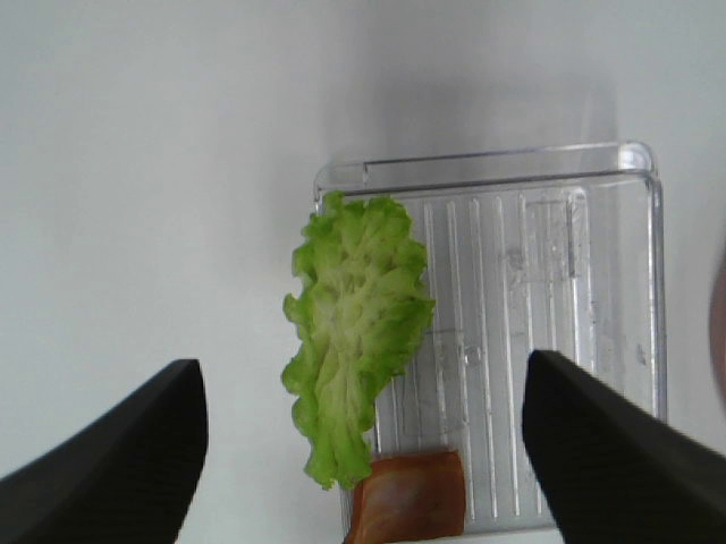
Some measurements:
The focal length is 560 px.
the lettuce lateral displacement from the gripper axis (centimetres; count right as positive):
0.2
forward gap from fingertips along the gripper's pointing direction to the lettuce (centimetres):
11.0
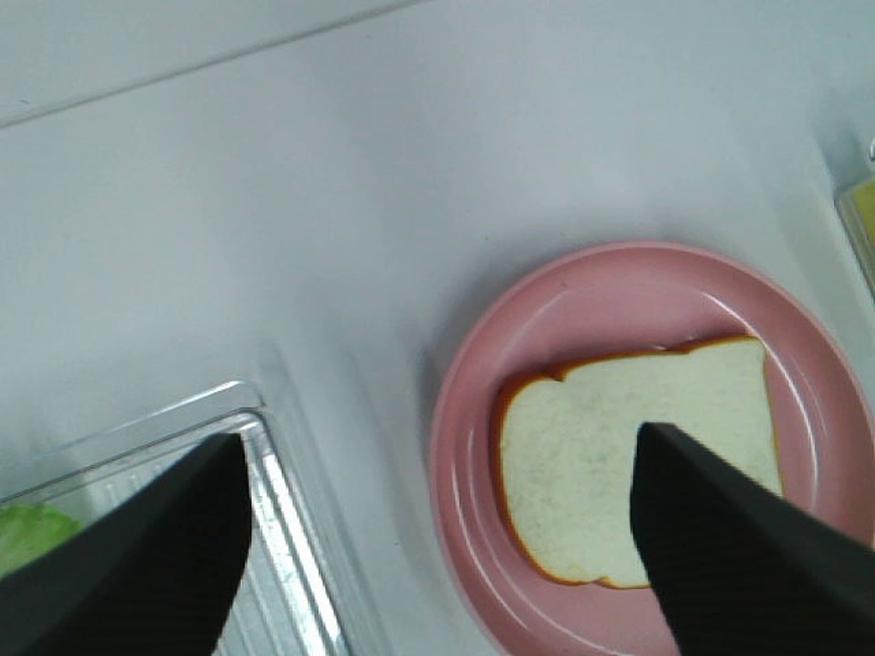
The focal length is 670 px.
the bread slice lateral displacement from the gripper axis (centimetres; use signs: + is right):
6.1
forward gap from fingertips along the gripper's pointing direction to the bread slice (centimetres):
16.1
